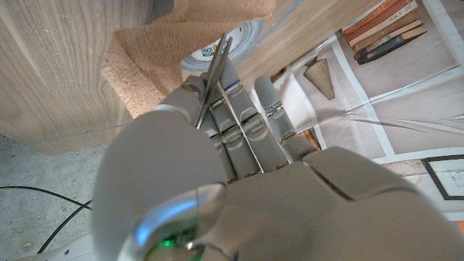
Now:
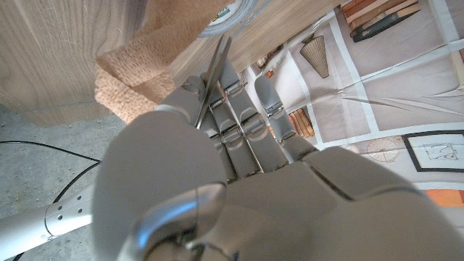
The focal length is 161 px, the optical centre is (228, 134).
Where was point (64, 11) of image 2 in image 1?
[70, 56]
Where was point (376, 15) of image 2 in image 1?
[380, 38]
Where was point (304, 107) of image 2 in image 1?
[312, 129]
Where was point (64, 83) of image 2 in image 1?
[71, 116]
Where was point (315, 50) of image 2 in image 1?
[319, 72]
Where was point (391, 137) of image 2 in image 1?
[410, 161]
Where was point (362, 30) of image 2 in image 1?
[366, 53]
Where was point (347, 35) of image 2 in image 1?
[351, 57]
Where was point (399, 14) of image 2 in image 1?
[404, 37]
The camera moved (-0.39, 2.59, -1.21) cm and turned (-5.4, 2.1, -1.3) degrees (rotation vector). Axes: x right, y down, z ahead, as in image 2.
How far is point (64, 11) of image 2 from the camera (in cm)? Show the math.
Match in image 1: (70, 56)
Lens distortion: small, but non-square pixels can throw off triangulation
Depth ≈ 21.1 cm
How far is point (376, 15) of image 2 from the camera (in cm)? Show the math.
Match in image 1: (380, 38)
Lens distortion: small, but non-square pixels can throw off triangulation
Depth ≈ 40.1 cm
